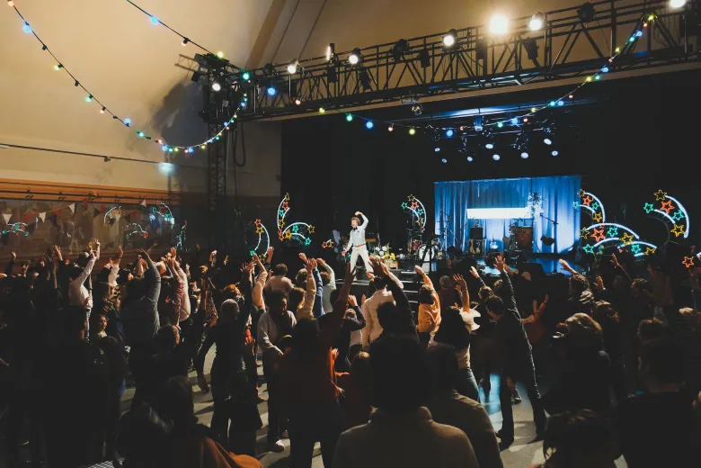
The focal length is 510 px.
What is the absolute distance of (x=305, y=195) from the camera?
15.9 meters

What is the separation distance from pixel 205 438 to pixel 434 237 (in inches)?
494

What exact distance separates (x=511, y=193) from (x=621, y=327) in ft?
43.1

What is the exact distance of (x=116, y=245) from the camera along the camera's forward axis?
454 inches

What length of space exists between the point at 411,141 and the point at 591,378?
13848mm

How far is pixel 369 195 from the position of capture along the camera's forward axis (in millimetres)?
16422

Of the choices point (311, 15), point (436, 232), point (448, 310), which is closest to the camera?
point (448, 310)

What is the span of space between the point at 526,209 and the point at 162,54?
12044mm

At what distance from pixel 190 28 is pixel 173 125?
7.79ft

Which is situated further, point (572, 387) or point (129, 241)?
point (129, 241)

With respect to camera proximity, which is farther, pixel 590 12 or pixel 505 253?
pixel 505 253

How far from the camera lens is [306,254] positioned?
15.0 m

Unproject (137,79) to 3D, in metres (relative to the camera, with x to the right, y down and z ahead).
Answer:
(-4.92, -3.57, 11.77)

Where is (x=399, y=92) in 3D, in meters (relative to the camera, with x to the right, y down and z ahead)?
(1.02, -2.96, 10.62)

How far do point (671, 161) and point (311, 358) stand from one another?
12.8m

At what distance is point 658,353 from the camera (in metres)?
2.40

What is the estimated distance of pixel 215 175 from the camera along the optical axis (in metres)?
14.0

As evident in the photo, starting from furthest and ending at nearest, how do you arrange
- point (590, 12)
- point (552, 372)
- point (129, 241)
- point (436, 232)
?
point (436, 232)
point (129, 241)
point (590, 12)
point (552, 372)

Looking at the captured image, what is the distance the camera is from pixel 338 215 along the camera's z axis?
15.9 meters

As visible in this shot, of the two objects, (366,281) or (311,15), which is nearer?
(366,281)

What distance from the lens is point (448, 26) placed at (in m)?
13.0

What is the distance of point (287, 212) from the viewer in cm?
1555

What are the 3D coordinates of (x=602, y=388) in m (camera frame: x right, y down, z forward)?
(1.41, 0.86, 2.85)
